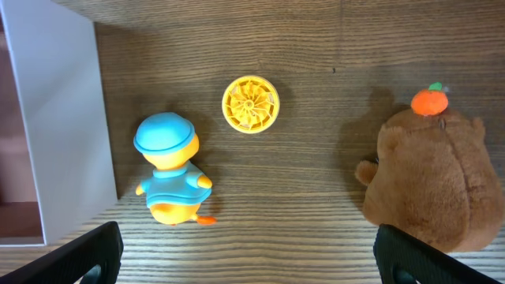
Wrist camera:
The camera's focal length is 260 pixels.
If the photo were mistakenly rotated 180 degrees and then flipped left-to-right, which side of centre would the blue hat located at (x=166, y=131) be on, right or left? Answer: left
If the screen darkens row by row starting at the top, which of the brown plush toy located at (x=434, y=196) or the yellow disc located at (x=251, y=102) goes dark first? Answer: the yellow disc
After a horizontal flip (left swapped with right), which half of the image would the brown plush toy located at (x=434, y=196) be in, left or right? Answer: left
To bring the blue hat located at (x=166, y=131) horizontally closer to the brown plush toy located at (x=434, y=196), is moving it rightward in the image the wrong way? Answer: no
